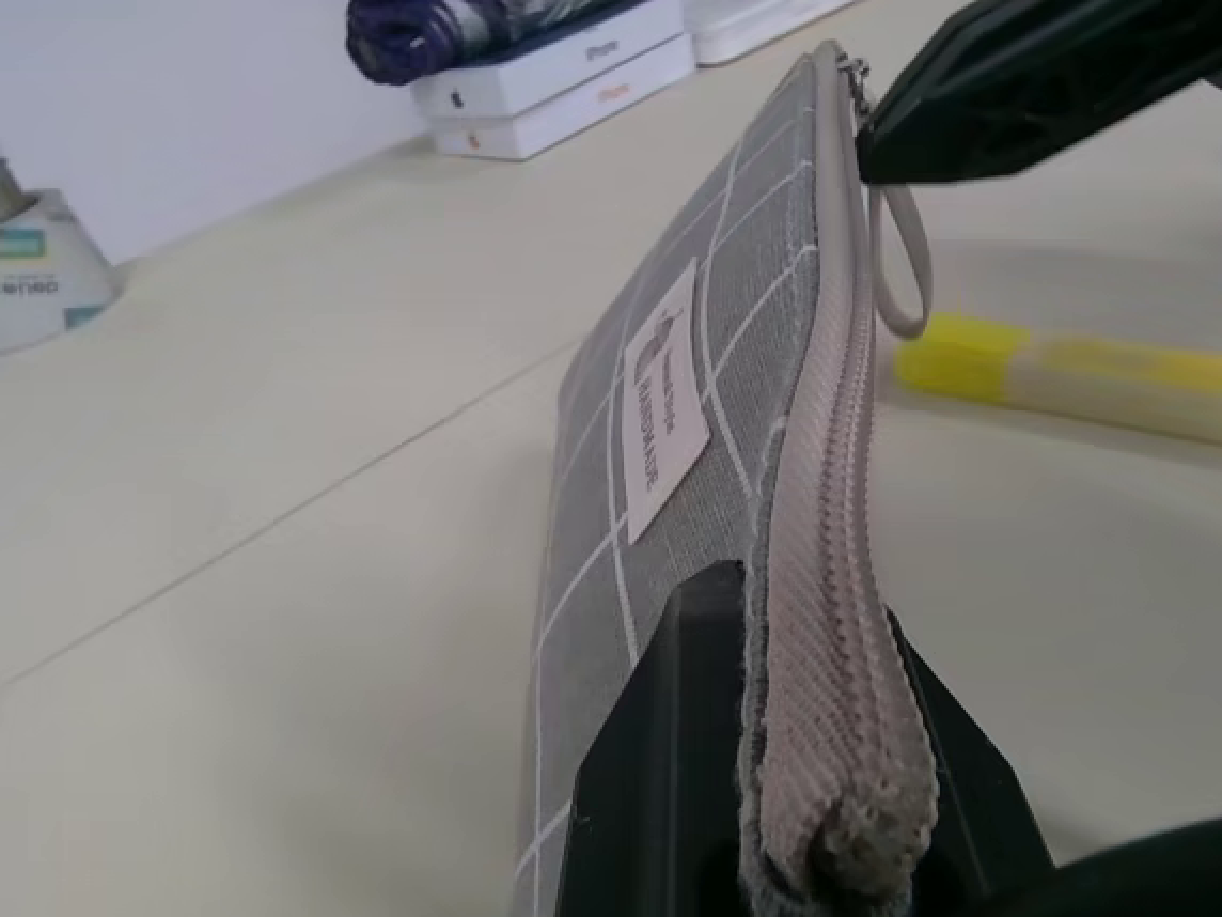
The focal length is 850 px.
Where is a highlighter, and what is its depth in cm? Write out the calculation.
Location: (1101, 390)
Endpoints: (1101, 425), (1115, 342)
Apparent span = √((1115 − 1101)² + (425 − 342)²) = 84 px
True span ≈ 2.3 cm
Distance = focal length × true span / apparent span = 850 × 2.3 / 84 = 23.3 cm
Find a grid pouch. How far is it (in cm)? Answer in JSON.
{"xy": [703, 407], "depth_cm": 12.7}
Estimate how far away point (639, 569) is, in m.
0.126
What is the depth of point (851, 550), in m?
0.069
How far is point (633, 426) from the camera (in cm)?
14.8
